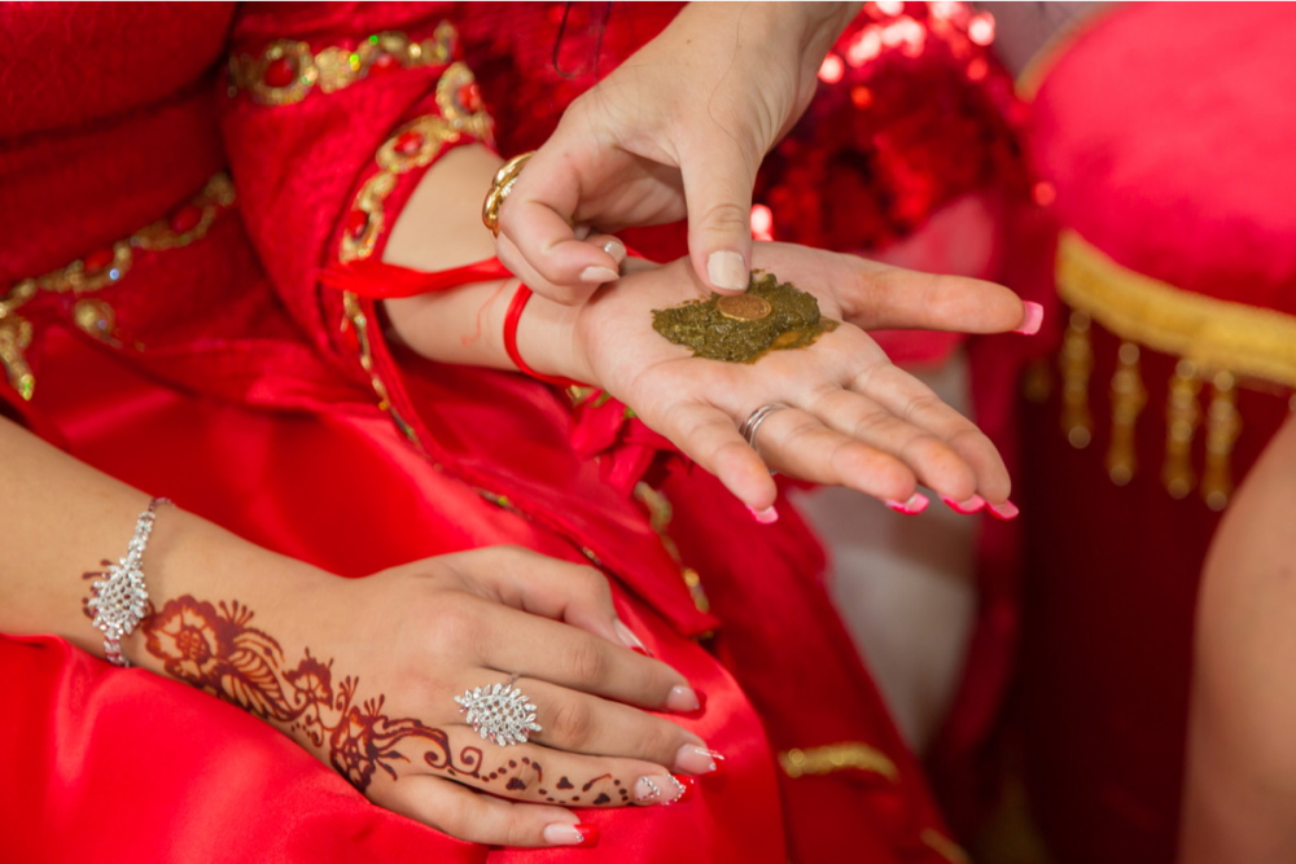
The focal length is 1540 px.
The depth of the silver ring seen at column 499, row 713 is 18.3 inches.
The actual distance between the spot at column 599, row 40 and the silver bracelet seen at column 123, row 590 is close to 11.0 inches.
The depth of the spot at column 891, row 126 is 29.1 inches.
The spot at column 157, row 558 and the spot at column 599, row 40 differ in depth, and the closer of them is the spot at column 157, row 558.
